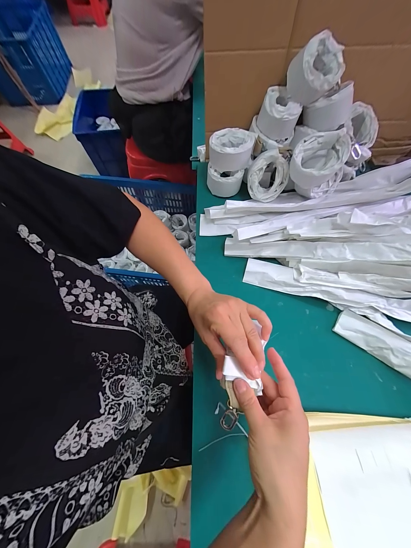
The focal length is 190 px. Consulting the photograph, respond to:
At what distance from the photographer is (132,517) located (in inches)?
31.13

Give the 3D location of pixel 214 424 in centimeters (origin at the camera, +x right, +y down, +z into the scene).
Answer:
(1.4, 25.1, 32.3)

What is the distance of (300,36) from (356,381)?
27.15 inches

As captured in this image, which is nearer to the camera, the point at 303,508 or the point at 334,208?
the point at 303,508

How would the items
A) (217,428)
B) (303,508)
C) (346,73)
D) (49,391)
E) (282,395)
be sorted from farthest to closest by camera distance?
(346,73)
(49,391)
(217,428)
(282,395)
(303,508)

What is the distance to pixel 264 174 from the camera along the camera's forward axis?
46.6cm

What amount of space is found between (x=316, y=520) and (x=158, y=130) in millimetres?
1093

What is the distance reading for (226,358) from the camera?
0.23m

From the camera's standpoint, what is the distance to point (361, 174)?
1.573ft

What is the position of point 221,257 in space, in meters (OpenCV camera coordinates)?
(0.035, -0.036, 0.433)

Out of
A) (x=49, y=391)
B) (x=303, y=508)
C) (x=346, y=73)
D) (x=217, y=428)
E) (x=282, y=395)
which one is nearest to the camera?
(x=303, y=508)

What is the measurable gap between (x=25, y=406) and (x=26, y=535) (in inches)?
11.29

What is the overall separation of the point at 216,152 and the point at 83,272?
367 millimetres

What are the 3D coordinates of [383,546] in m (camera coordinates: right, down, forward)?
(0.240, 0.368, 0.261)

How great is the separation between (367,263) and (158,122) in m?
0.83

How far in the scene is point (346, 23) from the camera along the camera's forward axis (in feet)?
1.33

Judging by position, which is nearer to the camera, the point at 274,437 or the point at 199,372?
the point at 274,437

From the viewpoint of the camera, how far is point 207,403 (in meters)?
0.34

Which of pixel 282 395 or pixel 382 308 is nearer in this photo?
pixel 282 395

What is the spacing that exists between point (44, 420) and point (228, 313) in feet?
1.27

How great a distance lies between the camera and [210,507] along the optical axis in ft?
0.86

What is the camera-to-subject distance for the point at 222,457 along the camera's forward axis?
300mm

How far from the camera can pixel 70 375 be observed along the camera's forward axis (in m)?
0.38
